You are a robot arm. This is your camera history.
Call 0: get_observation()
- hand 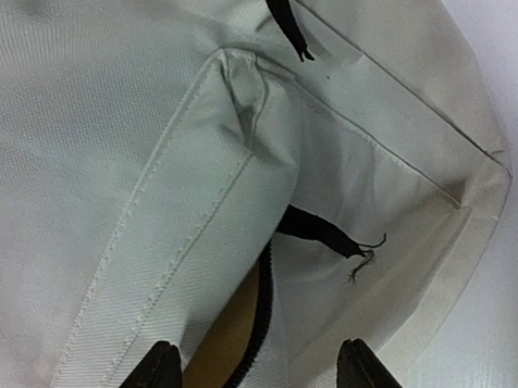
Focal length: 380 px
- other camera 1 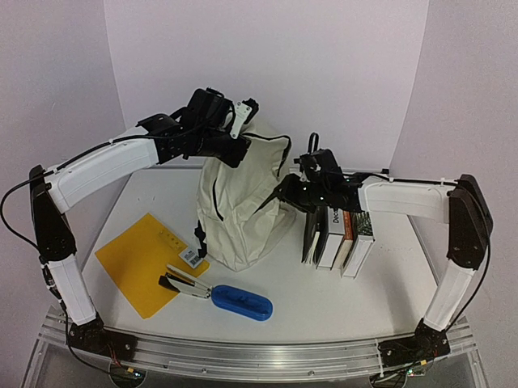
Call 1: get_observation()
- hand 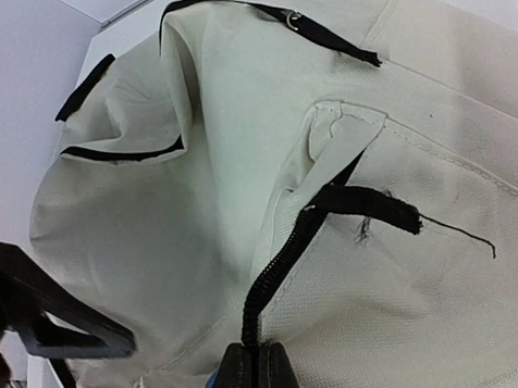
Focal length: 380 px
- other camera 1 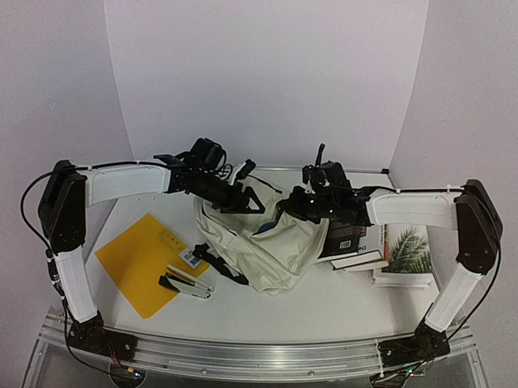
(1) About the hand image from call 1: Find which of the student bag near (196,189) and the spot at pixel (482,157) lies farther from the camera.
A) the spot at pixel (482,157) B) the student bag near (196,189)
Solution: B)
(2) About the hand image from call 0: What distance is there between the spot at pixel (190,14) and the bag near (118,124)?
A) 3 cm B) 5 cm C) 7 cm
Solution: B)
